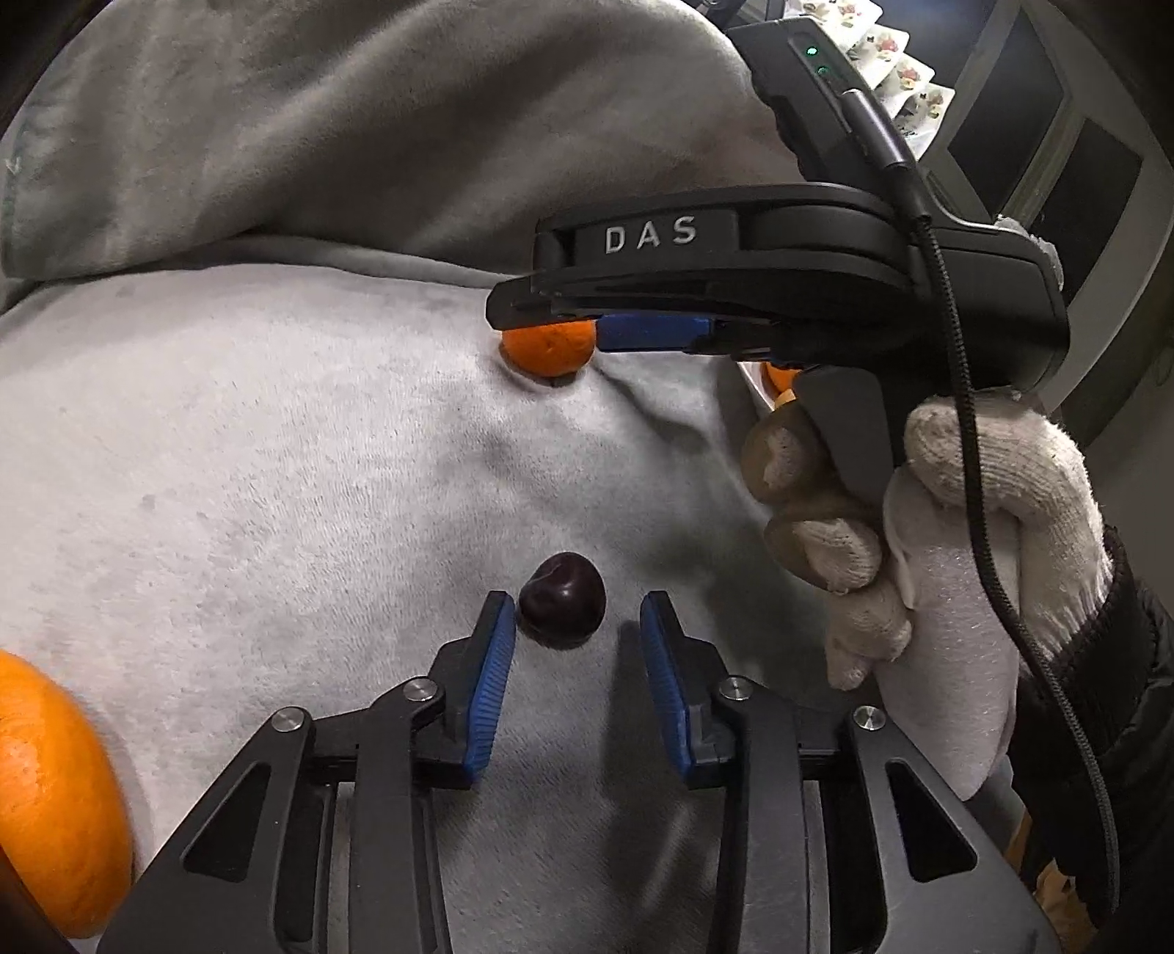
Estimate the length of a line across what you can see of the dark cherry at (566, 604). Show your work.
Physical size ≈ 2.3 cm
Edges: (530, 577), (597, 628)
Size in the image = √((597 − 530)² + (628 − 577)²) = 84 px
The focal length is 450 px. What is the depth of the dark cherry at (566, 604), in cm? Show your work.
Distance from the camera = focal length × physical size / size in the image = 450 × 2.3 / 84 = 12.3 cm
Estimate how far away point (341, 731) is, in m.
0.066
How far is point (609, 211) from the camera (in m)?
0.083
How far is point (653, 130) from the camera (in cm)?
17.7
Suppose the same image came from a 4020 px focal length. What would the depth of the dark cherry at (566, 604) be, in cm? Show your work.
Distance from the camera = focal length × physical size / size in the image = 4020 × 2.3 / 84 = 110.1 cm
